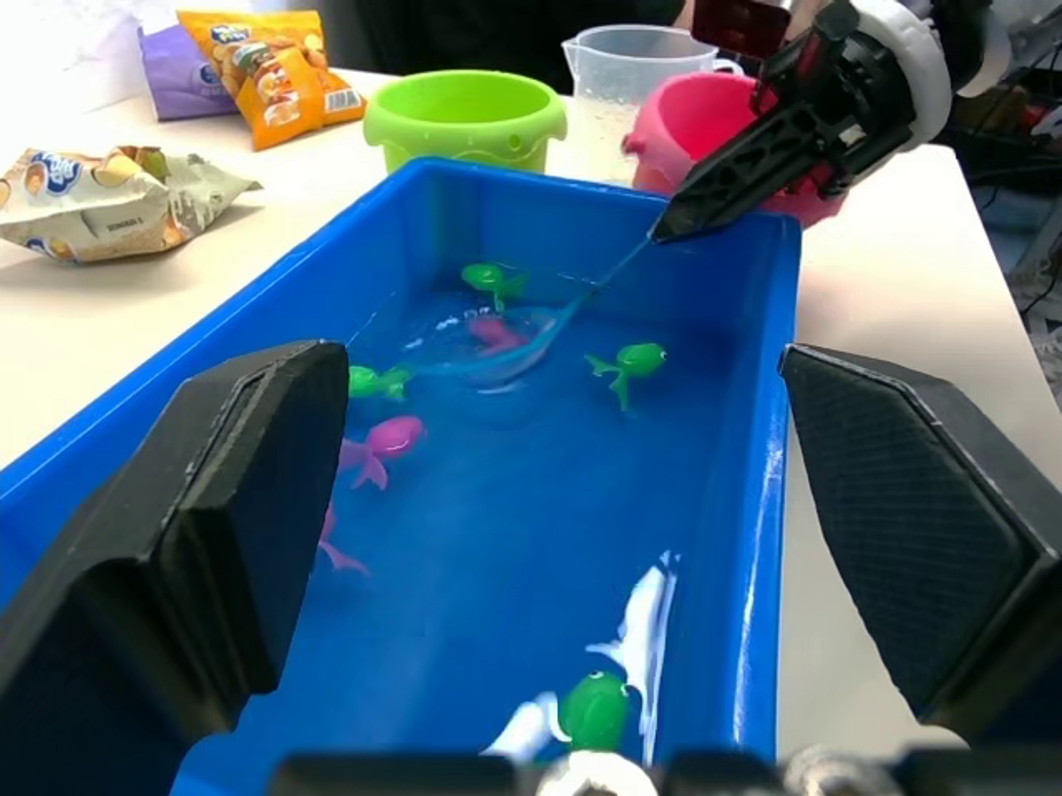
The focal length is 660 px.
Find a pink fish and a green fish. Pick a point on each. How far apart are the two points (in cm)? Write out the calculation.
Pink fish: pixel (389, 440), depth ~ 26.2 cm
Green fish: pixel (485, 277), depth ~ 34.4 cm
Offset in the image plane ~ 8.7 cm
Depth offset = 34.4 - 26.2 = 8.2 cm
Straight-line distance = sqrt(offset in the image plane**2 + depth offset**2) = sqrt(8.7**2 + 8.2**2) = 12.0 cm
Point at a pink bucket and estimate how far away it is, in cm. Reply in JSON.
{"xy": [694, 111], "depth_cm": 36.2}
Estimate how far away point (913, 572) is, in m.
0.068
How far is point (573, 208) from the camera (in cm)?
31.1
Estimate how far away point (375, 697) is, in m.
0.192
